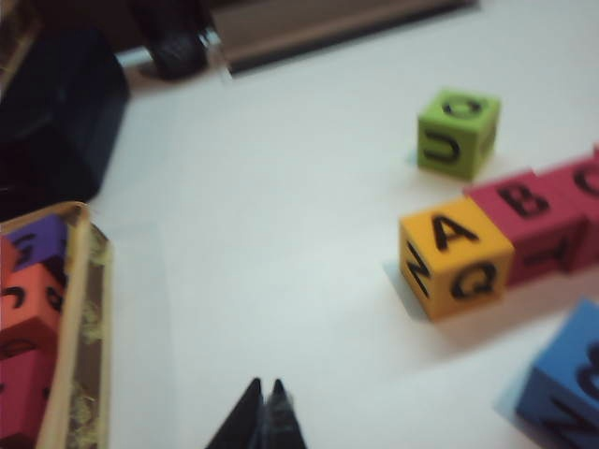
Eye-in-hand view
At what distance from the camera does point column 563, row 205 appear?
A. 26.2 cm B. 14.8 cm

A. 26.2 cm

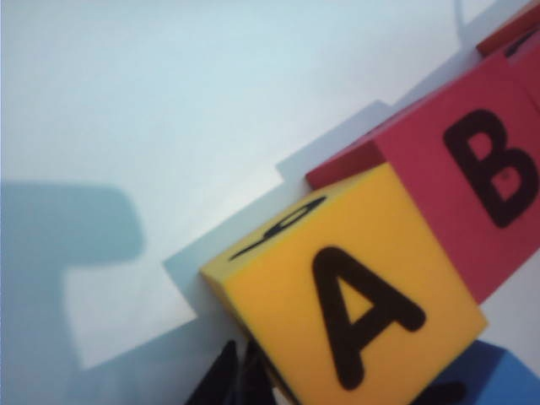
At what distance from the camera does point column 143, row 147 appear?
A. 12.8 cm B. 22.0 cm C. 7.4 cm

A. 12.8 cm

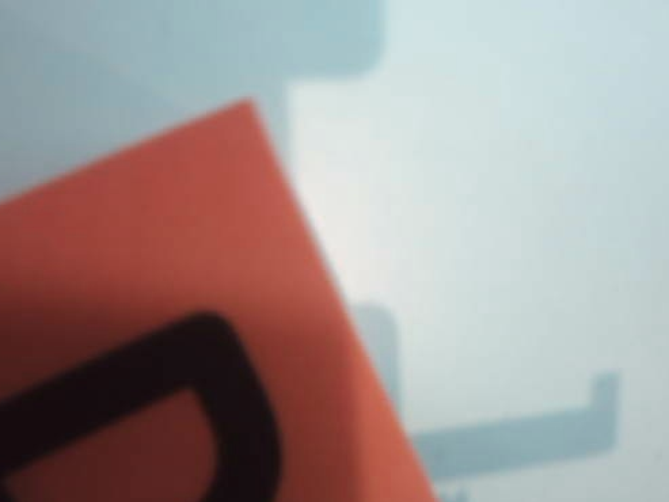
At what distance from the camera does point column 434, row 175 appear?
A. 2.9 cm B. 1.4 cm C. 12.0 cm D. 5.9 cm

C. 12.0 cm

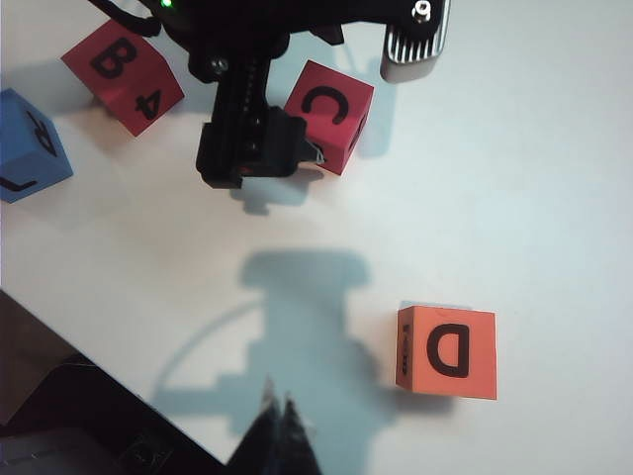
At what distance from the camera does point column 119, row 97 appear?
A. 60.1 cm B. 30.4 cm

B. 30.4 cm

